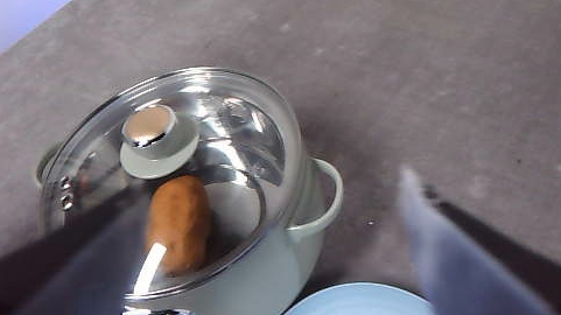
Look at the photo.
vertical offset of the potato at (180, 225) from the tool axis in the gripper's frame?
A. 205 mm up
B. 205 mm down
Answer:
B
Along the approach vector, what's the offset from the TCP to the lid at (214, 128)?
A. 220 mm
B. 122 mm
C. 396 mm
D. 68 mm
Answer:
C
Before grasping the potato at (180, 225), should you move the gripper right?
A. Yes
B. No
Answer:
B
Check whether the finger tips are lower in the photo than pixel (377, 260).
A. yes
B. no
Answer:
B
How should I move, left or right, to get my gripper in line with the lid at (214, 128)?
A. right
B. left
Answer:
B
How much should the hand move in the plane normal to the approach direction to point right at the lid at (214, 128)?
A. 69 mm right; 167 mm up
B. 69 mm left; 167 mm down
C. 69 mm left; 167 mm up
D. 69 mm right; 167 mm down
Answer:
B
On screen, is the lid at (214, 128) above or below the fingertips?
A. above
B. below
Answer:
A
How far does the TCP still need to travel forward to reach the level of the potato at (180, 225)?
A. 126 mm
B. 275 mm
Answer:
B
